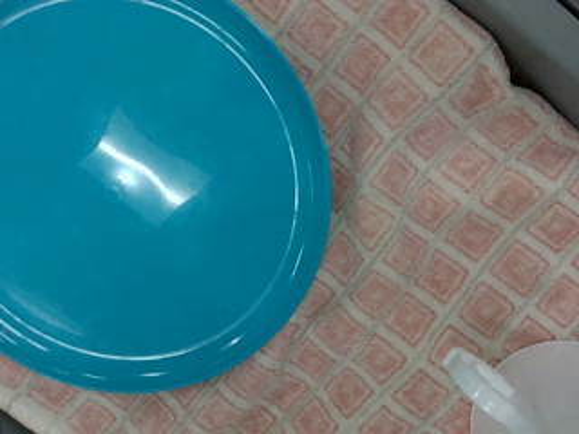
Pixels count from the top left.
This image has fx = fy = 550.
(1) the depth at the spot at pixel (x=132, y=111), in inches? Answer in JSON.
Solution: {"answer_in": 8.7}
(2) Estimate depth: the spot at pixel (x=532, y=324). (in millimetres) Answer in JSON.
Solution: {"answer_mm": 230}
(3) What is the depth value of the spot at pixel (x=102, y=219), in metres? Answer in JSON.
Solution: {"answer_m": 0.230}
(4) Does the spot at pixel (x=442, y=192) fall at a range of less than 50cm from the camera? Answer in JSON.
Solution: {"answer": true}
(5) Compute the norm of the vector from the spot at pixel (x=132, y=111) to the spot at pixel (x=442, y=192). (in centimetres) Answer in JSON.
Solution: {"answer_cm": 12.8}
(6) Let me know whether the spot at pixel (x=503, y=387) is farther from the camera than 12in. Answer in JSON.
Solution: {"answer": false}
